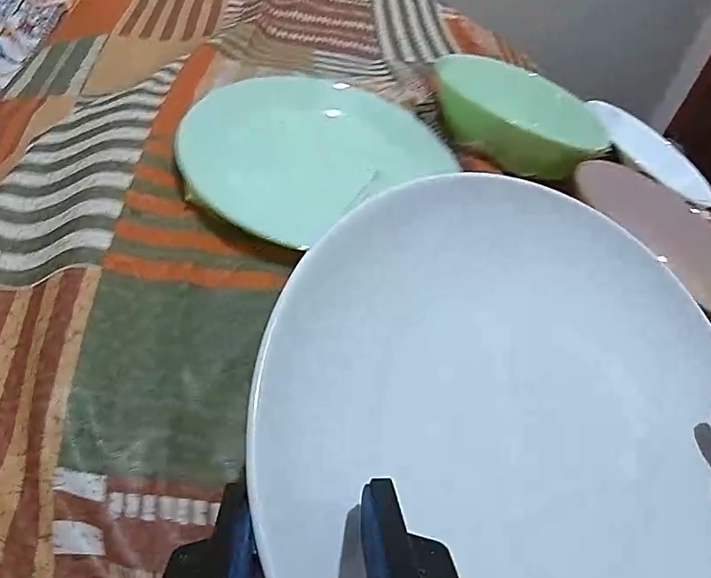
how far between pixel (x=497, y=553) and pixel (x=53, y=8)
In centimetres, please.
approximately 83.9 cm
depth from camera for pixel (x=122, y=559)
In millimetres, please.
approximately 160 mm
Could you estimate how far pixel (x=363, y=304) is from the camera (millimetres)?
approximately 148 mm
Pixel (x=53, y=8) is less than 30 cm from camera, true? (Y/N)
N
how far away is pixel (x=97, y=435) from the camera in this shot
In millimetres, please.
approximately 187 mm
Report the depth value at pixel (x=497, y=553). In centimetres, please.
approximately 13.5 cm
